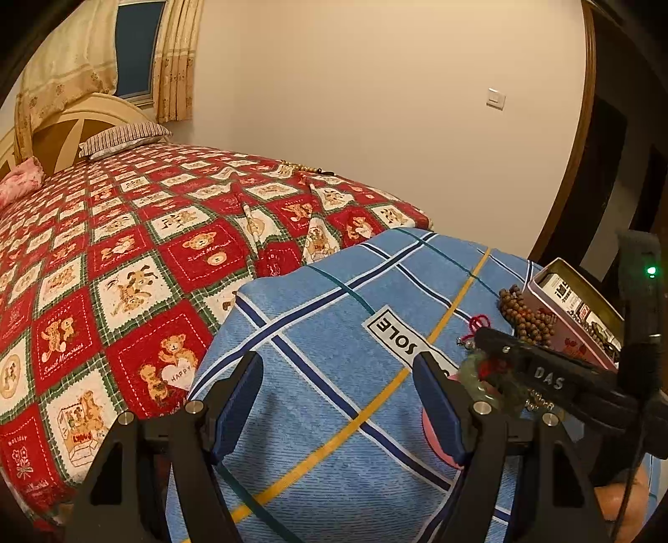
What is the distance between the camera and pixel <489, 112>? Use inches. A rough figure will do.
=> 33 in
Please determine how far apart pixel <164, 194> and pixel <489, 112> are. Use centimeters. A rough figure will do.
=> 131 cm
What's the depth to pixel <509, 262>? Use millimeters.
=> 325 mm
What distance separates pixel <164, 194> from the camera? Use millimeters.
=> 393 mm
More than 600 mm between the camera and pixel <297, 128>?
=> yep
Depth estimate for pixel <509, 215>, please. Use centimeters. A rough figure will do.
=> 104 cm
